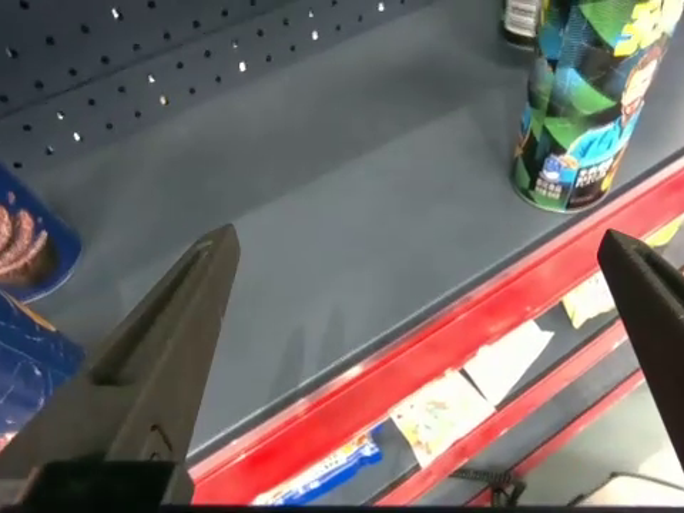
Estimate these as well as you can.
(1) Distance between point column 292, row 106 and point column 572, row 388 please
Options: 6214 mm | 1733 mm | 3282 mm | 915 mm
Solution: 915 mm
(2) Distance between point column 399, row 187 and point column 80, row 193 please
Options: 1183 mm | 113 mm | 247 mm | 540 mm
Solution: 247 mm
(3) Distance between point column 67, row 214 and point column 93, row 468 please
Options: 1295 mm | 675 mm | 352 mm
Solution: 352 mm
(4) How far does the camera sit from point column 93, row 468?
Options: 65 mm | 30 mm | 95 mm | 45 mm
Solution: 65 mm
